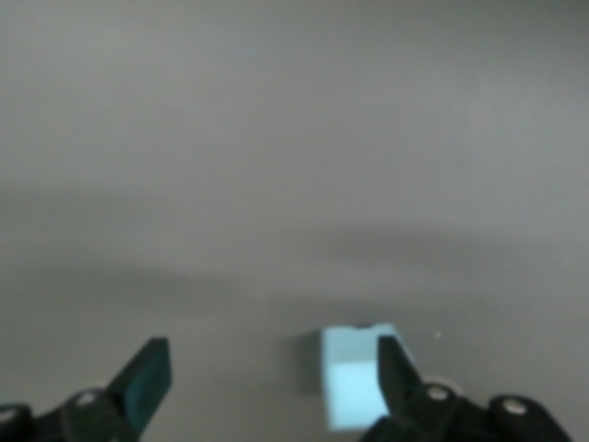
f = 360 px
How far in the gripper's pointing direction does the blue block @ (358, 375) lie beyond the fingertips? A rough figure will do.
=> Estimated 10 cm.
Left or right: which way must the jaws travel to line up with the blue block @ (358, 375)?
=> The blue block @ (358, 375)? right.
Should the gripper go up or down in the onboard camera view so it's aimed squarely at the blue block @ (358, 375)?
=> I'd say down.
